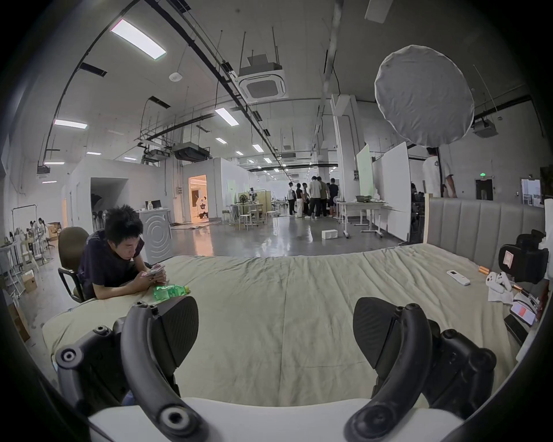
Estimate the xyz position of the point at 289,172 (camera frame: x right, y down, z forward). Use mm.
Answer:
(590, -2362, 7644)

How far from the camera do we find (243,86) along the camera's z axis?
100.84 inches

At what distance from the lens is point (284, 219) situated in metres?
6.441

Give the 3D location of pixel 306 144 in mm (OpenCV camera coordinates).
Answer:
(1520, -3953, 7775)

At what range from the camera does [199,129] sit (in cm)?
630.8

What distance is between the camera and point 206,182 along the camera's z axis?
23.219ft

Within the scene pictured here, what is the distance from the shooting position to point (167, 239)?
233.3cm

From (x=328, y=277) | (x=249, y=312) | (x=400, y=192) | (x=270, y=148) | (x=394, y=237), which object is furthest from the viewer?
(x=270, y=148)

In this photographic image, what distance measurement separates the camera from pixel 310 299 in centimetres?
54.9

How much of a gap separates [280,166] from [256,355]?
7917 mm

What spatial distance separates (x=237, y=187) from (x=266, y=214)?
229.1cm

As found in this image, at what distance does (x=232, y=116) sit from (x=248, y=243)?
364.9cm

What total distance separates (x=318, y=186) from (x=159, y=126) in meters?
7.661

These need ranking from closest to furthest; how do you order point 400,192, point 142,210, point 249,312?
1. point 249,312
2. point 142,210
3. point 400,192

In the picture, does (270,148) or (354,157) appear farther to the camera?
(270,148)

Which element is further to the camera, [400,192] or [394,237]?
[394,237]

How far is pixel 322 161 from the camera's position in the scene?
23.773ft

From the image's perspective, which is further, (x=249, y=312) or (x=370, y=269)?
(x=370, y=269)

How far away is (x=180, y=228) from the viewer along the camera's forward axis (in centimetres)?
591.6

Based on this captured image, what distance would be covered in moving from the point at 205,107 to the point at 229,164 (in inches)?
121.36

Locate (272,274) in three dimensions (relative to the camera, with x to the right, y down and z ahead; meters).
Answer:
(-0.022, 0.264, 0.783)

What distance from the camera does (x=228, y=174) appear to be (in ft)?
24.280

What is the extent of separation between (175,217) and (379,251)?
7.831m
